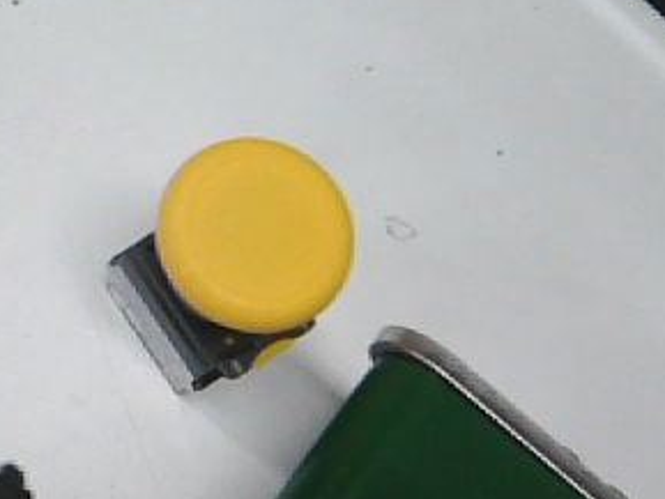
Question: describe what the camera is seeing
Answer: A round yellow disc-topped object with a dark and silver part beside it sits on a whitish surface, near a dark green object with a metallic rim.

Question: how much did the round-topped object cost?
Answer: Can't tell from a photo.

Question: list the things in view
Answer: A yellow round-topped object with a black and silver part, and a green object with a metal rim, on a pale surface.

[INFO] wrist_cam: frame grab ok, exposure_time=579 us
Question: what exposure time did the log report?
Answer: The log reported an exposure time of 579 us.

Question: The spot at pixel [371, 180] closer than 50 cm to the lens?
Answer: Yes.

